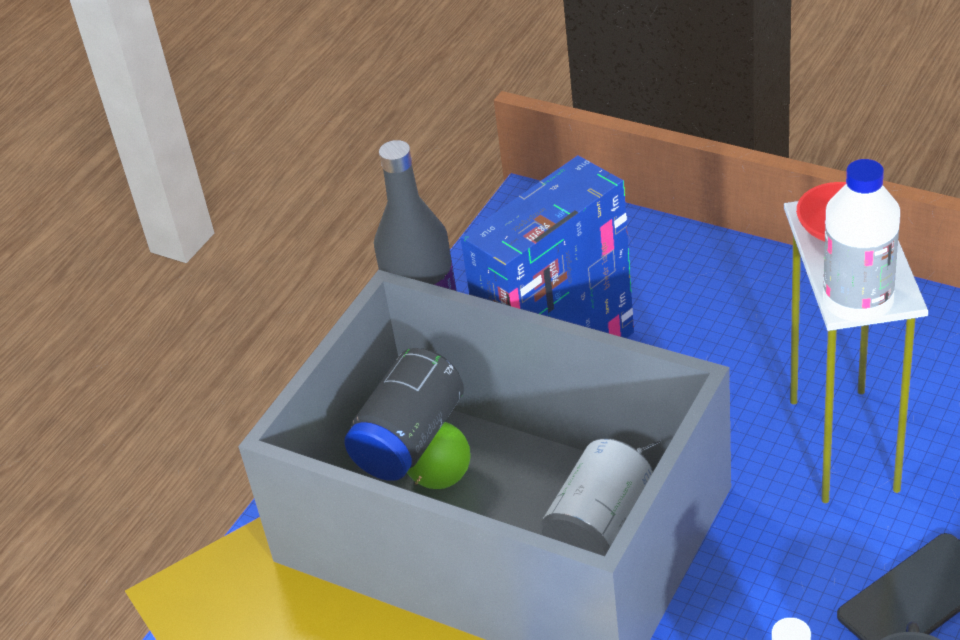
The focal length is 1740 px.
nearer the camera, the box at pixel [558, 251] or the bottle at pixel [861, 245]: the bottle
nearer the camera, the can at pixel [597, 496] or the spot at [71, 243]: the can at pixel [597, 496]
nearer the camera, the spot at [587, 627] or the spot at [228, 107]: the spot at [587, 627]
